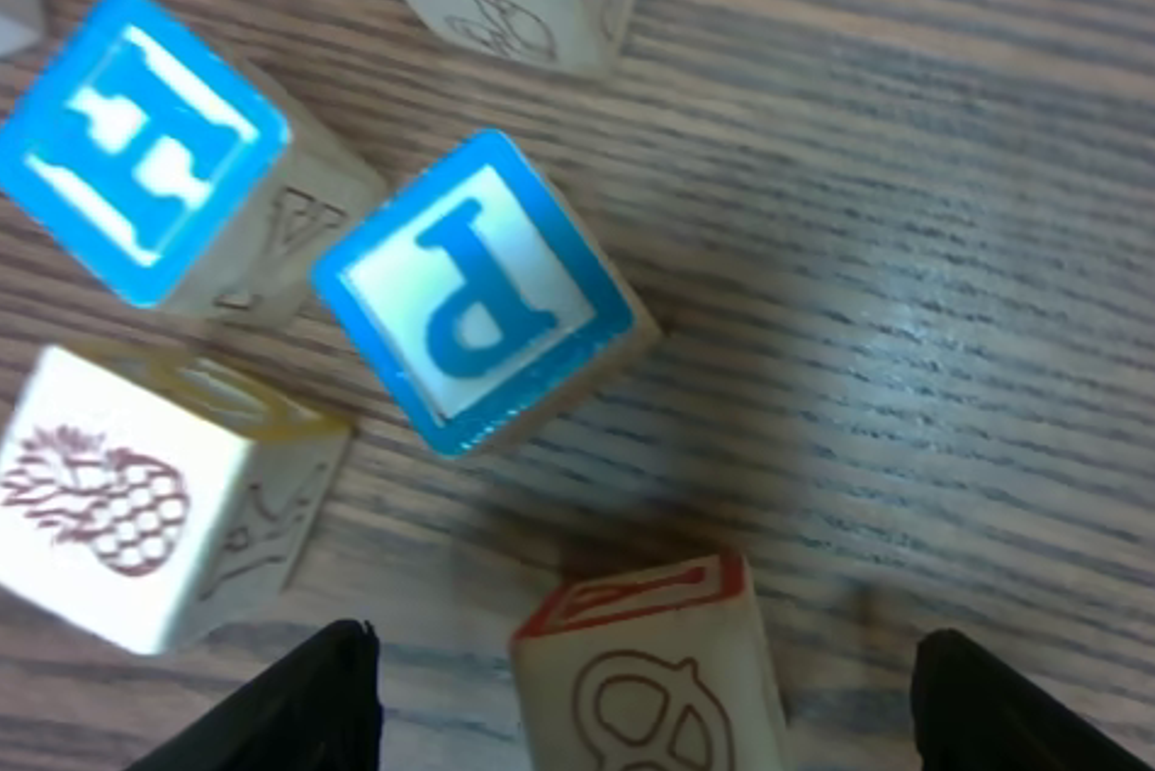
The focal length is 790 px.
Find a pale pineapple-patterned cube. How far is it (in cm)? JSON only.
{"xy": [108, 502], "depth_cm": 9.7}
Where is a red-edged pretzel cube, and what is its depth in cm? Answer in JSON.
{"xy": [638, 672], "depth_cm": 9.1}
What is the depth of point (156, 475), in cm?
9.6
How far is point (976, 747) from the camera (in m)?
0.078
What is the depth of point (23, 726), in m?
0.129
